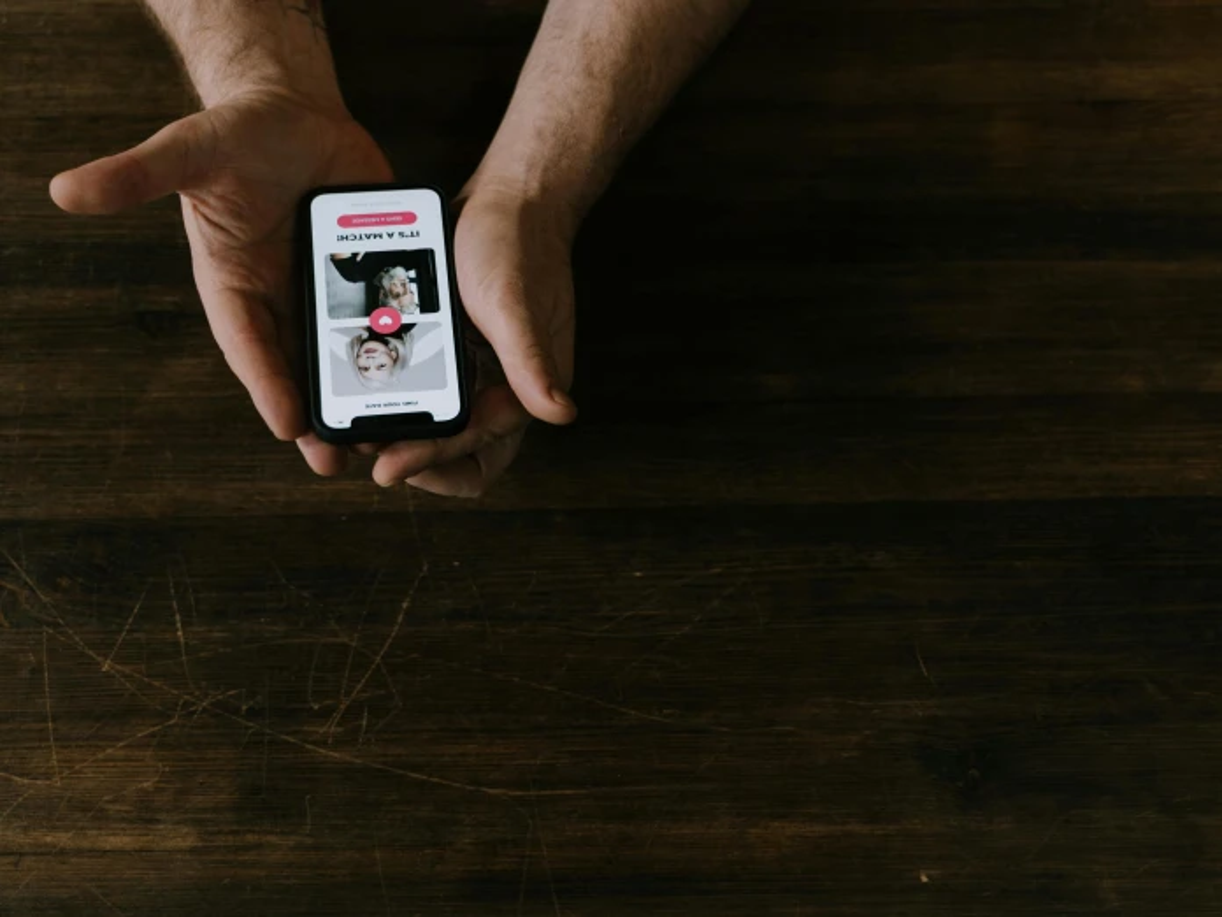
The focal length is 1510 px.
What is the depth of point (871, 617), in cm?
87.7
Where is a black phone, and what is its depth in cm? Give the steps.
Location: (381, 315)
Edges: (367, 185), (394, 440)
Apparent size = sqrt((394 - 367)^2 + (440 - 185)^2) = 256 px
Actual size ≈ 14.0 cm
Distance from the camera = focal length * actual size / apparent size = 1510 * 14.0 / 256 = 82.6 cm
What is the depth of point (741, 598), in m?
0.88
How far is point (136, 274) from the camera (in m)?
0.89
